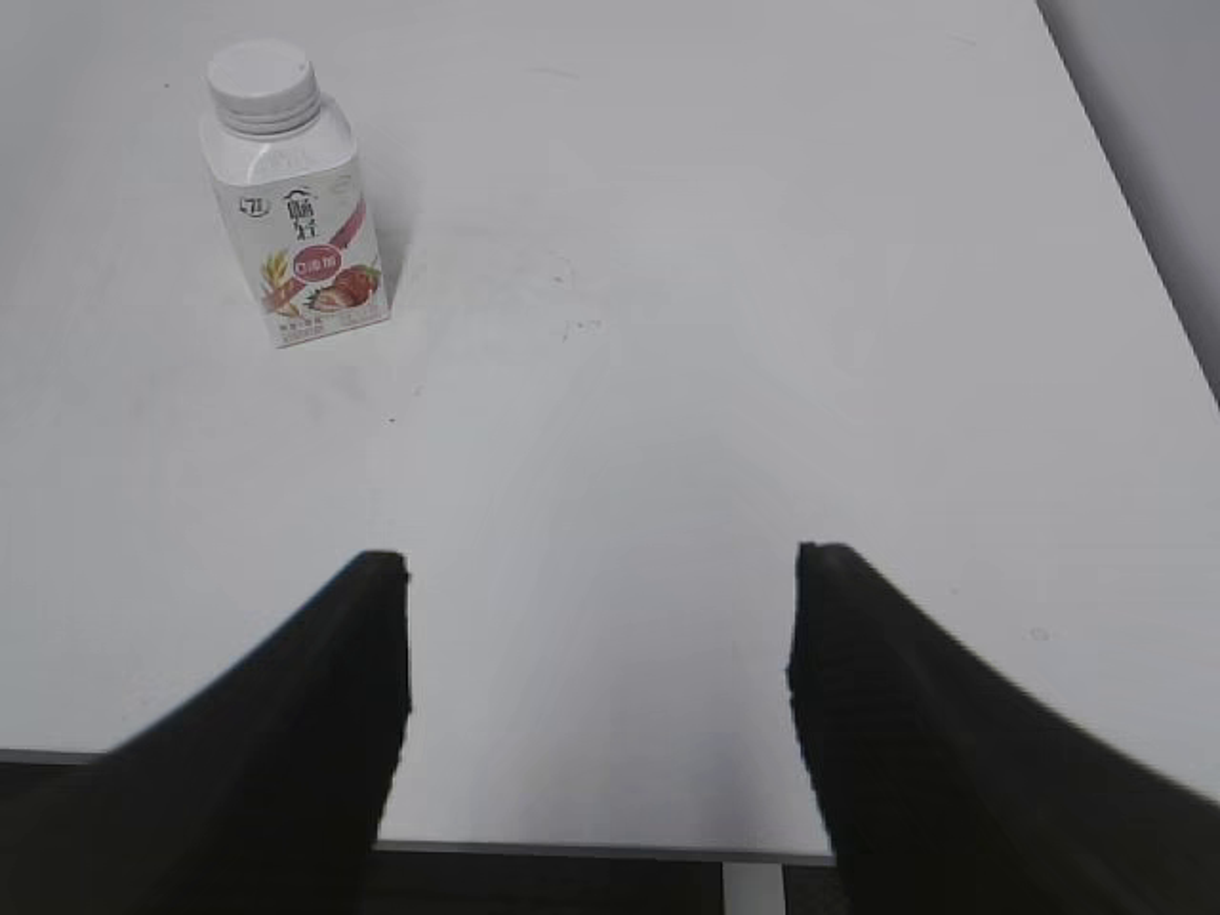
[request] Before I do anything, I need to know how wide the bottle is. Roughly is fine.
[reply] Something like 5 centimetres.
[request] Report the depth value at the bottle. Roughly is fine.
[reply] It's about 38 centimetres away.
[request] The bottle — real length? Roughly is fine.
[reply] Around 13 centimetres, longest side.
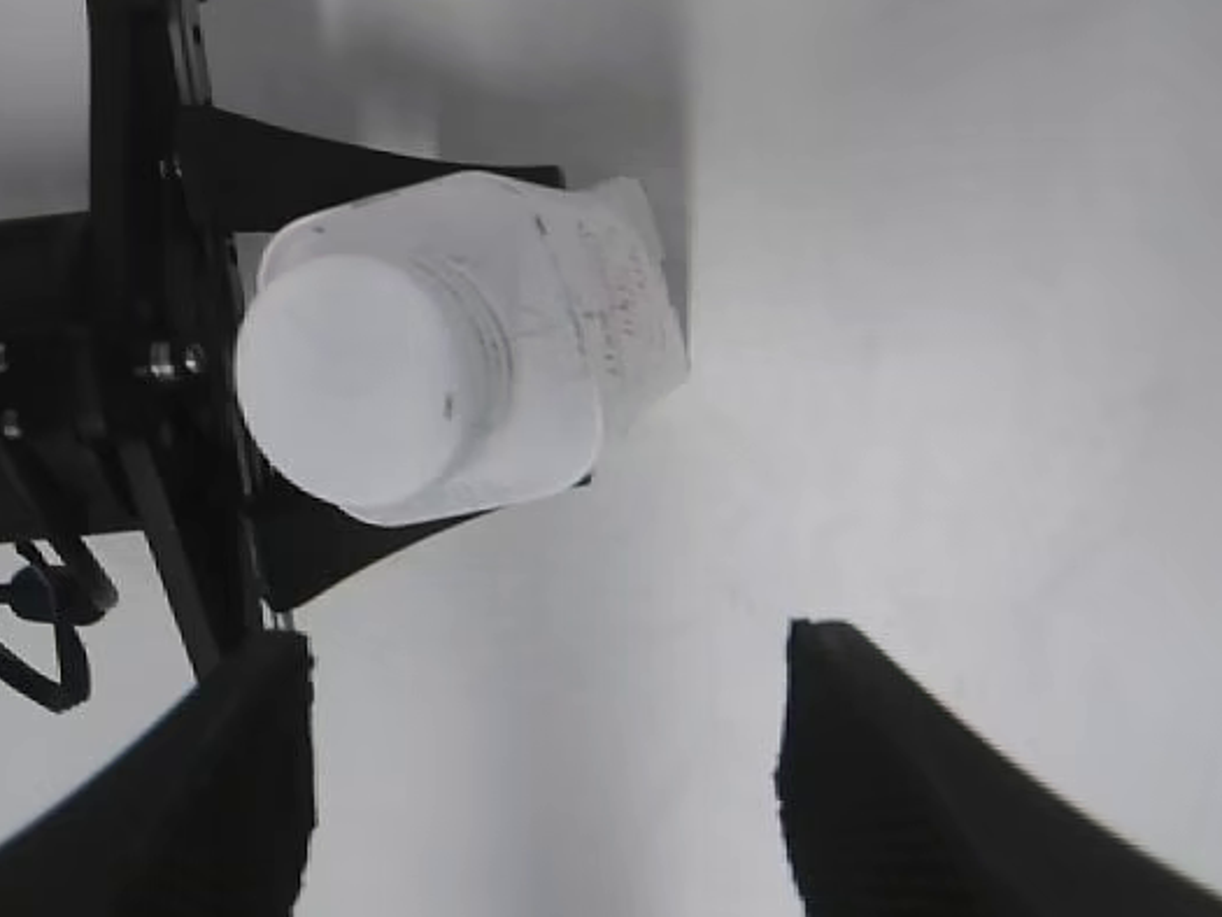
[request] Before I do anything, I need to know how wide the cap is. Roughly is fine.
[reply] Something like 4 centimetres.
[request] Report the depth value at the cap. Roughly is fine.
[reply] It's about 17 centimetres away.
